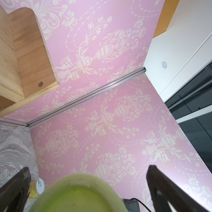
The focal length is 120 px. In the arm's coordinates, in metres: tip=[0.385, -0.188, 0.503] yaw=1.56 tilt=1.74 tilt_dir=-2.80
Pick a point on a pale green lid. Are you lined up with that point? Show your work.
Pale green lid: at (77, 194)
Spot straight below the gripper: (84, 173)
Error right in the image ≈ 0.005 m, ignoring height (the point only appears left of the landing spot because of the viewpoint)
Error up in the image ≈ -0.011 m
Image right, in the arm's axes = (cos(yaw), sin(yaw)) = (cos(1.56), sin(1.56)) = (0.011, 1.000)
Image up, in the arm's axes = (-sin(yaw), cos(yaw)) = (-1.000, 0.011)
Move = error right × image right + error up × image up = 0.005 × (0.011, 1.000) + (-0.011) × (-1.000, 0.011) = (0.011, 0.005) m
Target = tip + move = (0.385, -0.188) + (0.011, 0.005) = (0.396, -0.183) m
Distance to move = √(0.011² + 0.005²) = 0.012 m
Lined up (within 0.02 m)? 0.012 < 0.02, so yes
